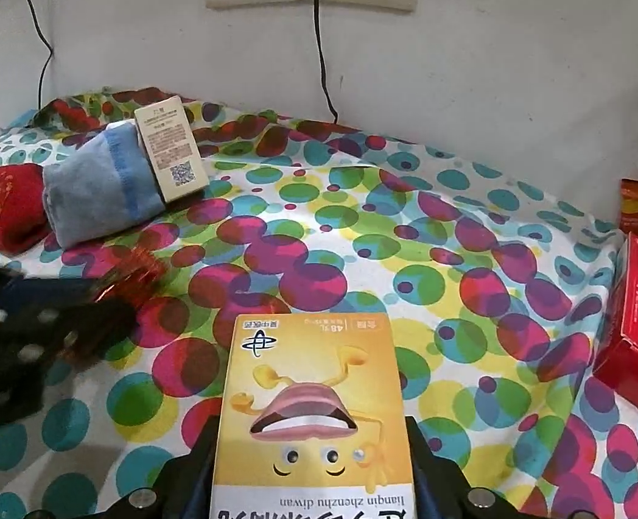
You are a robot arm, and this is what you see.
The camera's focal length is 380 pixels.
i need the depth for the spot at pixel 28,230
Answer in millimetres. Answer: 192 mm
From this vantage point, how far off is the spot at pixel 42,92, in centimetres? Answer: 37.1 cm
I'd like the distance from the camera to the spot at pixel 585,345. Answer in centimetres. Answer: 12.3 cm
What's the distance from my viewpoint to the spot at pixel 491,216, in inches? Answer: 8.7 in
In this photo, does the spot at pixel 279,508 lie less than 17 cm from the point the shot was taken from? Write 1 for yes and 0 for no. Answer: 1
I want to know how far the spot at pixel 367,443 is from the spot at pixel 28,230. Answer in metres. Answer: 0.239 m
